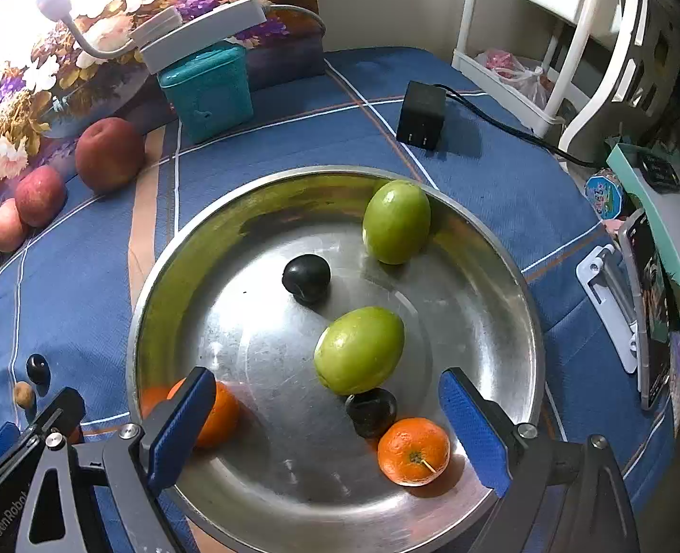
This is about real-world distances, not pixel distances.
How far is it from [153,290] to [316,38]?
326 millimetres

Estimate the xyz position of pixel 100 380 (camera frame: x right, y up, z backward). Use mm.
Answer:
(-171, -73, -147)

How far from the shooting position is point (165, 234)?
194mm

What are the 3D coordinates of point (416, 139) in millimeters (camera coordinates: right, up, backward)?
(69, 122, -234)

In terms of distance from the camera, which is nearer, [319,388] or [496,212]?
[319,388]

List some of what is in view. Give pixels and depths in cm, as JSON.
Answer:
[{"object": "metal bowl", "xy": [508, 267], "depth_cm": 15.3}]

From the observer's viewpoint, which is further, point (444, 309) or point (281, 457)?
point (444, 309)

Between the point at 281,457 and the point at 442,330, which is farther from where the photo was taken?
the point at 442,330

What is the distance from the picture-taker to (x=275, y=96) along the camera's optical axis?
0.925 feet

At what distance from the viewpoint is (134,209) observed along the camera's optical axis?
20.9 centimetres

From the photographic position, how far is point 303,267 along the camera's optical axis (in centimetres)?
16.4

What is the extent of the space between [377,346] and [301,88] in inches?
11.94

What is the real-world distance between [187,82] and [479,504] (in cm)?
35.7

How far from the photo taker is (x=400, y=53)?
1.149 feet

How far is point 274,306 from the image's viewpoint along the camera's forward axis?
0.583ft

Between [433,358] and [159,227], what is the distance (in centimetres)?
22.1

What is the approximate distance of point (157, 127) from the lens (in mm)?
273

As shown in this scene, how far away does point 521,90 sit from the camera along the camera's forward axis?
310mm
